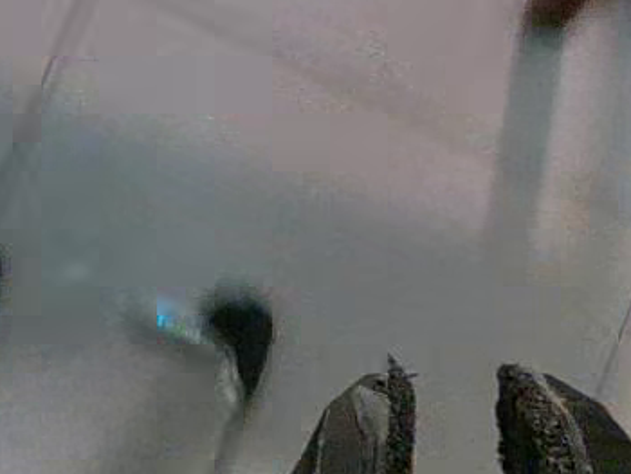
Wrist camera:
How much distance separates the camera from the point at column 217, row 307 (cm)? Maybe 64.2 cm.
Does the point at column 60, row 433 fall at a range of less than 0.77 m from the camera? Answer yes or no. Yes.
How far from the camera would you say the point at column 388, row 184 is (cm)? Looks like 67.5 cm.
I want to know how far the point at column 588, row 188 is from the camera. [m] About 0.695 m.
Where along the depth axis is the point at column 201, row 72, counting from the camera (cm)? 69.1 cm.
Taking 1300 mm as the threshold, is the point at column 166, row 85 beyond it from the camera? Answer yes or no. No.
